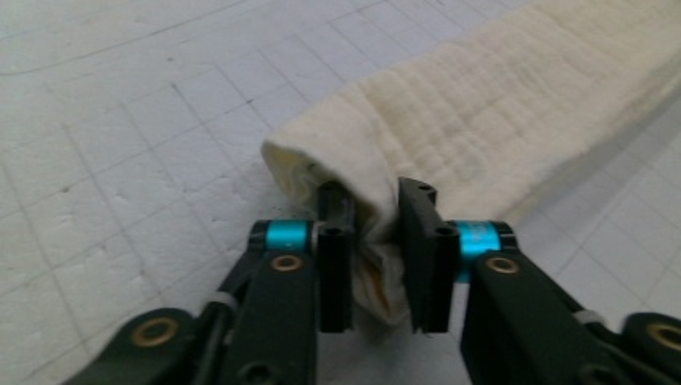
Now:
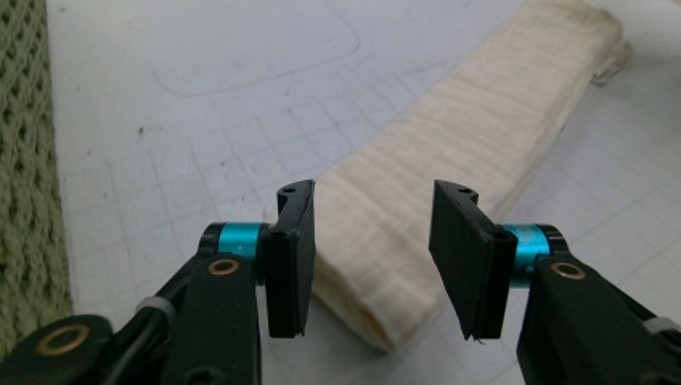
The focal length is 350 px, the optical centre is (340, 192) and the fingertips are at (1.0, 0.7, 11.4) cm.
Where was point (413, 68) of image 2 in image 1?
[352, 7]
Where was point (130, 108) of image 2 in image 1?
out of view
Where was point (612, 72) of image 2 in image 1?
out of view
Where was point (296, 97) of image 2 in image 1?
[185, 64]
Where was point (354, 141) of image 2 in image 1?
[276, 125]
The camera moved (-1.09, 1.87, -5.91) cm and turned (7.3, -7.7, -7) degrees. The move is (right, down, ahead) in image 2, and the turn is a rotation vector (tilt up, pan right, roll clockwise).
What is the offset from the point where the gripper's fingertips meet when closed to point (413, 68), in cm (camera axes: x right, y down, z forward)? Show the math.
Same point in image 1: (352, 7)
Lens distortion: small
Without the rotation = (352, 7) rotated by (-7.3, 7.7, 7) degrees = (417, 64)
Disparity in x = 417 − 413 = 4 px, too small to triangulate
Estimated depth ≈ 24.4 cm
Right of the camera = (x − centre x) × depth / focal length = (413 − 340) × 24.4 / 350 = 5.1 cm
Down from the camera = (y − centre y) × depth / focal length = (68 − 192) × 24.4 / 350 = -8.6 cm
Offset = (right, down, depth) − fingertips = (5.1, -8.6, 24.4) − (1.0, 0.7, 11.4) = (4.1, -9.3, 13.0) cm
Between the fingers? no
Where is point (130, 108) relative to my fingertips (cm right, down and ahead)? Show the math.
Same point in image 1: out of view, so can't triangulate
Estimated depth ≈ 19.7 cm
Right of the camera = (x − centre x) × depth / focal length = (130 − 340) × 19.7 / 350 = -11.8 cm
Down from the camera = (y − centre y) × depth / focal length = (108 − 192) × 19.7 / 350 = -4.7 cm
Offset = (right, down, depth) − fingertips = (-11.8, -4.7, 19.7) − (1.0, 0.7, 11.4) = (-12.8, -5.4, 8.3) cm
Between the fingers? no
